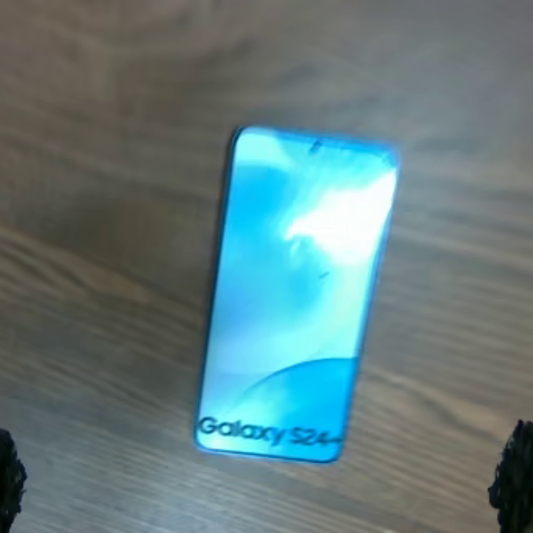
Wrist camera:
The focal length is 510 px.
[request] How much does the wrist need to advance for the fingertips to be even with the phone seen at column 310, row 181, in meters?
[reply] ~0.157 m
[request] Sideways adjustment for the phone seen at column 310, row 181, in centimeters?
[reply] right 1.9 cm
